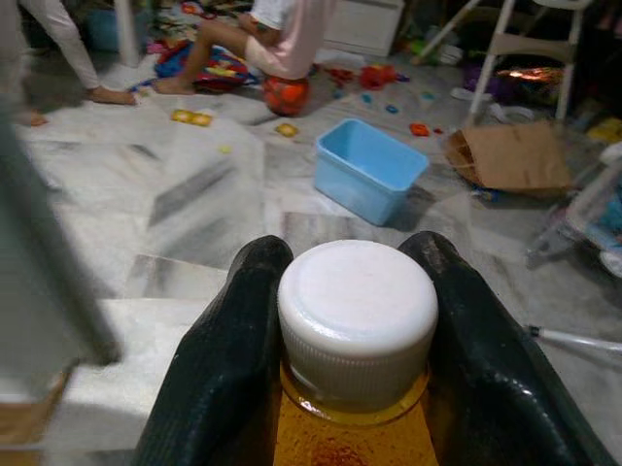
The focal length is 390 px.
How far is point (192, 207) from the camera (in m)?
1.113
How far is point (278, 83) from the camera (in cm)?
139.5
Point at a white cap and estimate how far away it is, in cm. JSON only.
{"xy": [360, 308], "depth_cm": 6.2}
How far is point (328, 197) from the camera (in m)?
1.256
